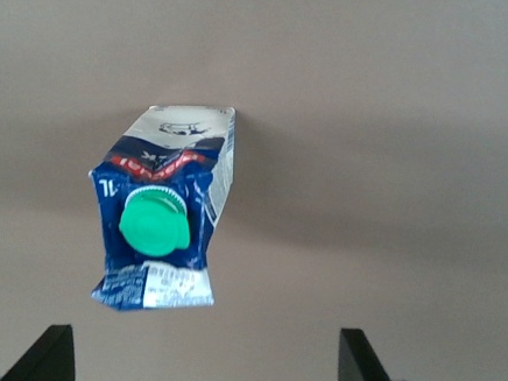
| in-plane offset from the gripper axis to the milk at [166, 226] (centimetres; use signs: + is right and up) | [-2, 3] |
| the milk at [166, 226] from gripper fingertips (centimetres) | 7 |
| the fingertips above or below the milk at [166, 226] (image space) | below |
